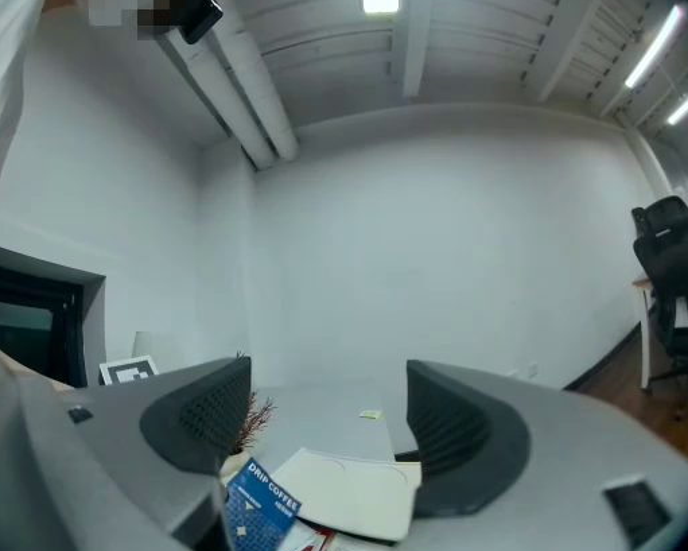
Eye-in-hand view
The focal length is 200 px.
Looking through the camera, the surface at (455, 204) is about 1.24 m away.
The surface at (213, 177) and the surface at (397, 97) sit about 1.64 m from each other.
Seen from the camera, the surface at (213, 177) lies at a depth of 1.27 m.
The distance from the camera to the surface at (174, 191) comes out to 1.01 m.
In camera coordinates, the surface at (439, 337) has a depth of 1.13 m.
